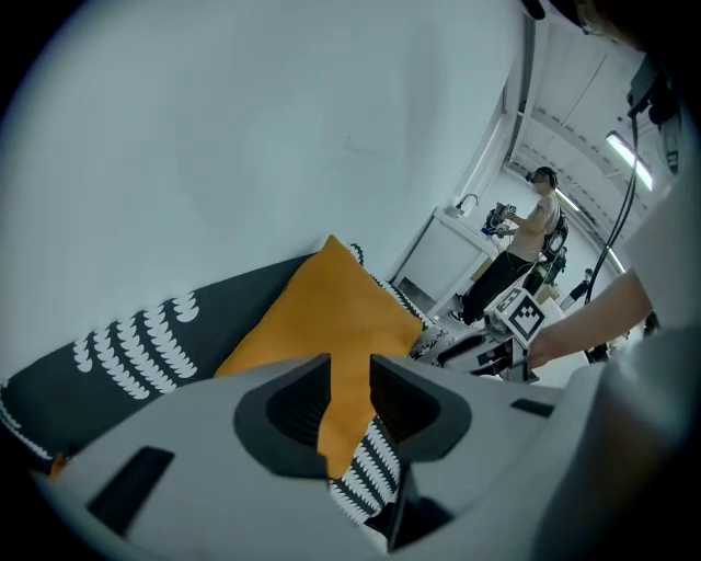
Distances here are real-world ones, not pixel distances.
The distance of pixel (x=299, y=149) from pixel (x=255, y=313) is about 0.338m.
The estimated depth of pixel (x=322, y=366) from the camera is 0.097m.
Pixel (x=474, y=253) and pixel (x=374, y=167) sit about 1.028m from each other.
As far as I can tell, pixel (x=474, y=253) is 1.021m from the camera.
Between pixel (x=374, y=167) and pixel (x=255, y=313), the one closer to the camera is pixel (x=255, y=313).
From the viewpoint of this photo, pixel (x=299, y=149) is 0.247m away.
Along the camera's viewing axis, pixel (x=315, y=220) is 0.394m out.
